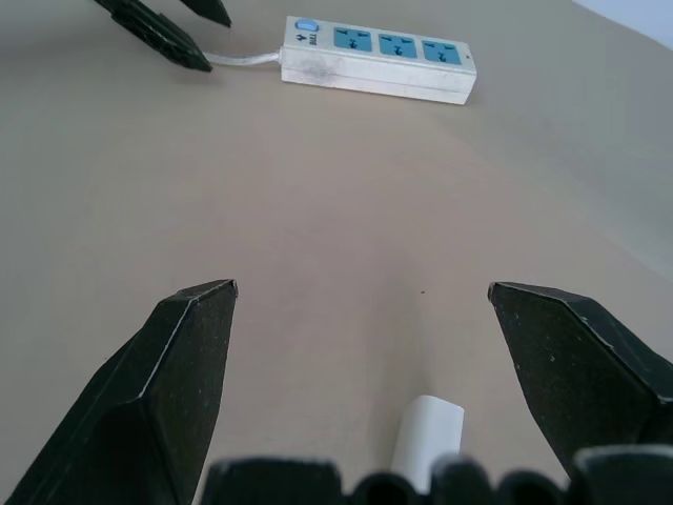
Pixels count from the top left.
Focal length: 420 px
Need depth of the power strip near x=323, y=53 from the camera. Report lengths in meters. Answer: I'd estimate 0.360m.
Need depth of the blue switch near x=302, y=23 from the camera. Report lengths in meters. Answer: I'd estimate 0.368m.
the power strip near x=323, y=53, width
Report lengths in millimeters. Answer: 57mm wide.
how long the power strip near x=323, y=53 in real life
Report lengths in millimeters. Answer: Roughly 177mm.
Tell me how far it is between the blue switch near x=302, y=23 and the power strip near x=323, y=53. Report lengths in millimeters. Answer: Looks like 37mm.
